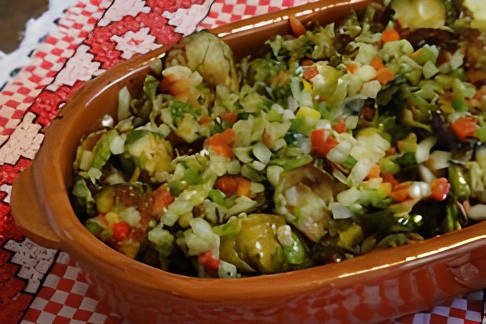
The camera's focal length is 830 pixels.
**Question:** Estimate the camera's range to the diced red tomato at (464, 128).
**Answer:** The camera is separated from the diced red tomato at (464, 128) by 48.6 cm.

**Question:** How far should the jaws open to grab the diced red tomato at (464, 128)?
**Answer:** The real-world width of the diced red tomato at (464, 128) is close to 1.3 cm.

